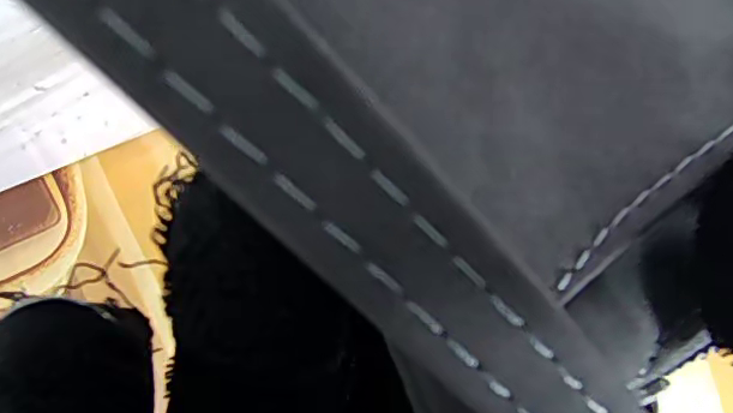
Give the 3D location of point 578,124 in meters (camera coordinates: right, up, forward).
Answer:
(0.030, 0.011, 0.093)

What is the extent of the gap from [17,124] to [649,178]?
383 mm

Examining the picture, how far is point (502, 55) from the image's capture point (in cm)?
8.9

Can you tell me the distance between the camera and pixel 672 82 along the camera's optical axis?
0.326ft

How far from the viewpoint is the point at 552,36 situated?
0.092m

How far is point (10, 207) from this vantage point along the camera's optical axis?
1.652 ft

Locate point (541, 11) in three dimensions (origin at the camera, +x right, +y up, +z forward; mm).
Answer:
(24, 26, 92)

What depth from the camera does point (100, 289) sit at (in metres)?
0.502

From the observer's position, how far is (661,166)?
9.6cm

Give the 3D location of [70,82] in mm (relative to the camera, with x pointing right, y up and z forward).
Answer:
(-162, 67, 367)

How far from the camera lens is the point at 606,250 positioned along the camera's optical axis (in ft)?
0.295

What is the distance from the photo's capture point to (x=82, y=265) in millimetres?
504

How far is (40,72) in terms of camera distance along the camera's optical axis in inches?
13.15

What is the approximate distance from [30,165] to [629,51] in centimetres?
47.0
